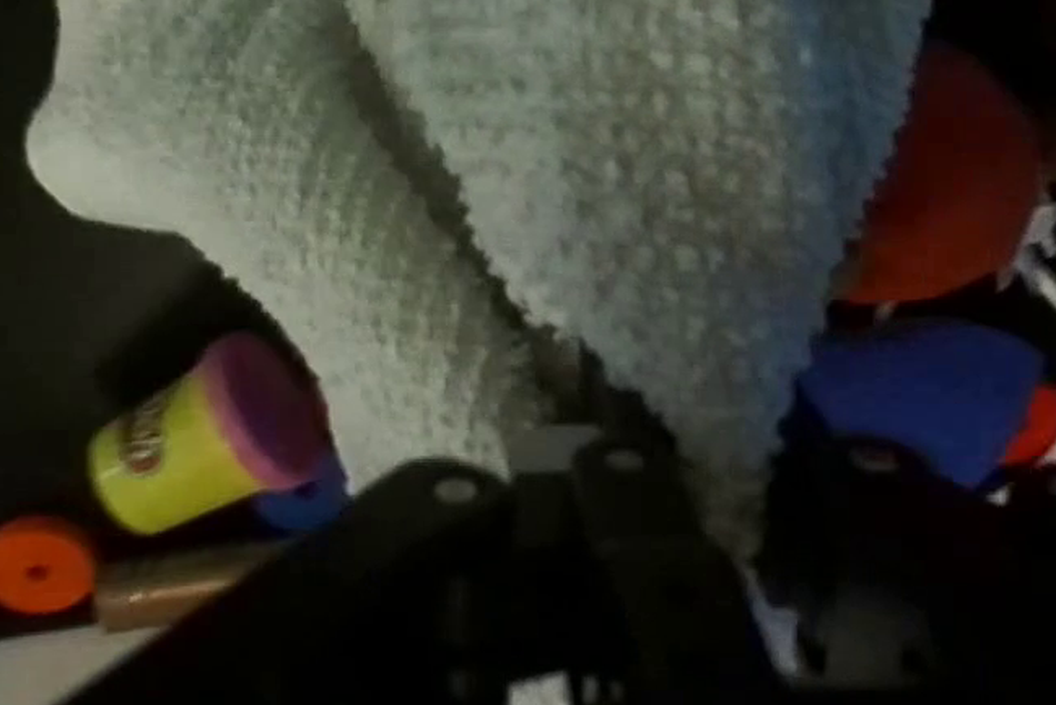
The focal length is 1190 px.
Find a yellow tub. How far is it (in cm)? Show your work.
Position in the image: (165, 464)
Edges: (184, 373), (227, 504)
Apparent size = √((227 - 184)² + (504 - 373)²) = 138 px
True size ≈ 4.1 cm
Distance = focal length × true size / apparent size = 1190 × 4.1 / 138 = 35.4 cm
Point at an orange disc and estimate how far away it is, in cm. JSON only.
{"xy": [34, 567], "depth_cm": 40.9}
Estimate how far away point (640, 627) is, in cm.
9.2
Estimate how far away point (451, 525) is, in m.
0.113
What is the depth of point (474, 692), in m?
0.121
